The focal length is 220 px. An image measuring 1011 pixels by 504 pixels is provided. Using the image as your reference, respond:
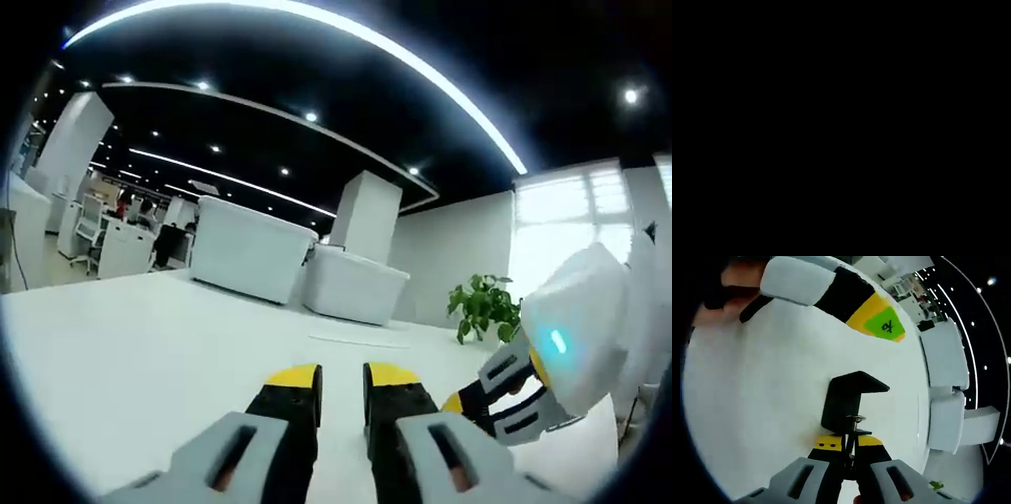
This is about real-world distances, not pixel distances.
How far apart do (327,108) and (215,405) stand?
3093 mm

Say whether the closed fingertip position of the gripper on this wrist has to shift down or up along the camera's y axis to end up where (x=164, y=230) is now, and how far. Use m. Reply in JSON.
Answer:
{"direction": "up", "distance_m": 0.309}

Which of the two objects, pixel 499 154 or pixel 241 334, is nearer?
pixel 241 334

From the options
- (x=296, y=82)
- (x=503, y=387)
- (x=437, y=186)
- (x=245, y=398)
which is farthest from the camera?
(x=437, y=186)

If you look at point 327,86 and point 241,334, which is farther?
point 327,86

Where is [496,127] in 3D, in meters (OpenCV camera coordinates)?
(1.493, -1.244, 1.487)

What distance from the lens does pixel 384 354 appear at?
17.79 inches

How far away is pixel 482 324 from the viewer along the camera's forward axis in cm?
78.0

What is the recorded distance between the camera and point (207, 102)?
2440 mm

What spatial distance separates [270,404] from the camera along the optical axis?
0.063 meters

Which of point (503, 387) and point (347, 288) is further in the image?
point (347, 288)

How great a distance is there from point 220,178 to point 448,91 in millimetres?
5378

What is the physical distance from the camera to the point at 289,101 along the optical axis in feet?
7.824

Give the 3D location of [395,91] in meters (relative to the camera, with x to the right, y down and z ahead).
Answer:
(0.584, -1.832, 1.931)

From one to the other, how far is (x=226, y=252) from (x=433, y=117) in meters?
2.625

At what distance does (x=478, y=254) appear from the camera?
2626 millimetres

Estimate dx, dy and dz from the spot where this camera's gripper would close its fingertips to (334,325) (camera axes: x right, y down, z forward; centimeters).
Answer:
(-2.4, 16.5, 53.7)

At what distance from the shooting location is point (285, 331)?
0.444m

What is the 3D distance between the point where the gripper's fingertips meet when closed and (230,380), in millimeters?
145

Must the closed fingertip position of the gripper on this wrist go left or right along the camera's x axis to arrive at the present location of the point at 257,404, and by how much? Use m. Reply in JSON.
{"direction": "left", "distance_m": 0.029}

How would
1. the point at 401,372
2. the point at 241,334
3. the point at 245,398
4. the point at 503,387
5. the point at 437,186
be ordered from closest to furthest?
1. the point at 401,372
2. the point at 503,387
3. the point at 245,398
4. the point at 241,334
5. the point at 437,186

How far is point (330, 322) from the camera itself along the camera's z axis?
0.720 metres

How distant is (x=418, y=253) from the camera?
385.2cm

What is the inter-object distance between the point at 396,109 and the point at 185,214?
5.987 meters

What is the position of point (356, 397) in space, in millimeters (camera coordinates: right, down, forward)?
(16, 168, 225)

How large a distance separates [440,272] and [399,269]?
1082 millimetres

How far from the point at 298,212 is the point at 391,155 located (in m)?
3.401
